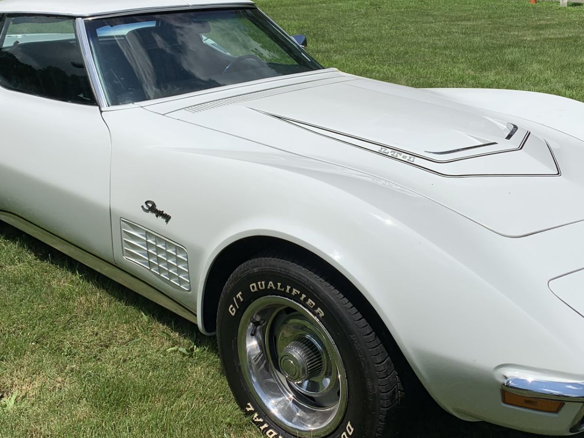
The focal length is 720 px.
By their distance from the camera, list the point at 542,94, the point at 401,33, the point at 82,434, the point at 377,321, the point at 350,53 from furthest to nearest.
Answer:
1. the point at 401,33
2. the point at 350,53
3. the point at 542,94
4. the point at 82,434
5. the point at 377,321

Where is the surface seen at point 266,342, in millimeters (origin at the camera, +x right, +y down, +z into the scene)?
(-85, 410, 2453)

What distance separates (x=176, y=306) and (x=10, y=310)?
1041 mm

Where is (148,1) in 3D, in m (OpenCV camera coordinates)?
(-0.69, -1.04, 3.41)

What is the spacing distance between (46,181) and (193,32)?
96 cm

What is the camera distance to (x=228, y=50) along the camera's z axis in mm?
3461

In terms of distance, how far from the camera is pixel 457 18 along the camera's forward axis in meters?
14.0

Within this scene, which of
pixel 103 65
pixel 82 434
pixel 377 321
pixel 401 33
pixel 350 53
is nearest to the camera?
pixel 377 321

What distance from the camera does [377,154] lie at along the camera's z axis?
2.53 m

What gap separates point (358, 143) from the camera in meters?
2.62

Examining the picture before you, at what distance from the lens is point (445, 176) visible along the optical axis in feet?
7.79

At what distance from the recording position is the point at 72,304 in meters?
3.41

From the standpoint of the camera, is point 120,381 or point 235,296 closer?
point 235,296

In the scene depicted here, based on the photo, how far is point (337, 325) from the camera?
2101mm

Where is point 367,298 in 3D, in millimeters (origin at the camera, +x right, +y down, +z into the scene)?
(212, 220, 2028)

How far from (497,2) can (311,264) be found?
16.9m

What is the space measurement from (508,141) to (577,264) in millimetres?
866

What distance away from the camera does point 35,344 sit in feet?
10.3

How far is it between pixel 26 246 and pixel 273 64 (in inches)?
66.9

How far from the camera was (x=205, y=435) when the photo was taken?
99.7 inches

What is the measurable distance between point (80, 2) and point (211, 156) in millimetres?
1463

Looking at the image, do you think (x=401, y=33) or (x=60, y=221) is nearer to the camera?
(x=60, y=221)

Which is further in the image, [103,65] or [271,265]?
[103,65]
